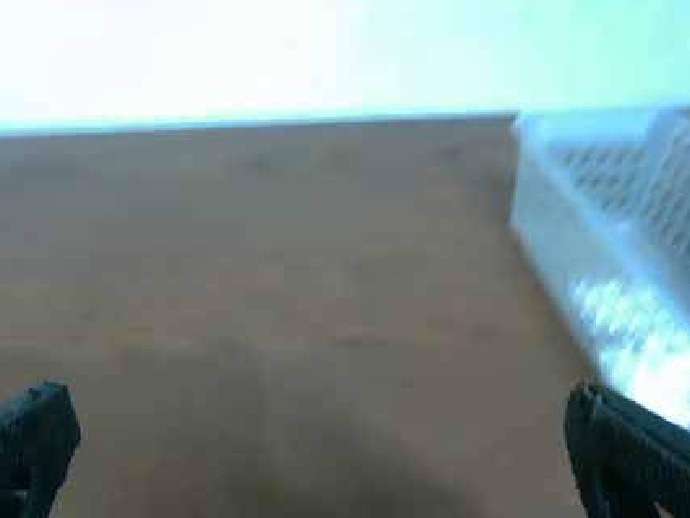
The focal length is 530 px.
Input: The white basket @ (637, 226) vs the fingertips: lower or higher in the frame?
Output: higher
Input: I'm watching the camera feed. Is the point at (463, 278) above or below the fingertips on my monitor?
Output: above
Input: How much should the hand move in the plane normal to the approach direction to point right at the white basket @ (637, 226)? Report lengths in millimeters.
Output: right by 260 mm and down by 113 mm
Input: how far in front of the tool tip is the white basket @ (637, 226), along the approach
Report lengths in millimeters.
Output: about 309 mm
